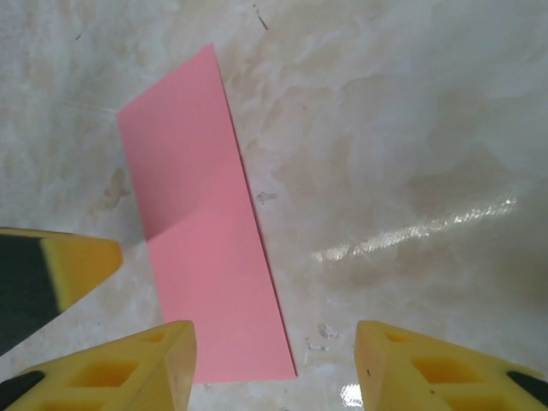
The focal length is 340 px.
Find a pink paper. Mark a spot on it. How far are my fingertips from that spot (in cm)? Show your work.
Where the fingertips would meet: pixel (276, 336), depth: about 9.3 cm
Pink paper: pixel (214, 282), depth: about 20.1 cm
Ahead = object depth - fingertip depth = 20.1 - 9.3 = 10.8 cm
Right of the fingertips: about -3.6 cm
Down from the fingertips: about 0.9 cm
Total distance = sqrt(ahead^2 + right^2 + down^2) = sqrt(10.8^2 + (-3.6)^2 + 0.9^2) = 11.4 cm
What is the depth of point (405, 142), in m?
0.130
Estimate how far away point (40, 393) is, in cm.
5.7
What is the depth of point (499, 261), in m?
0.111
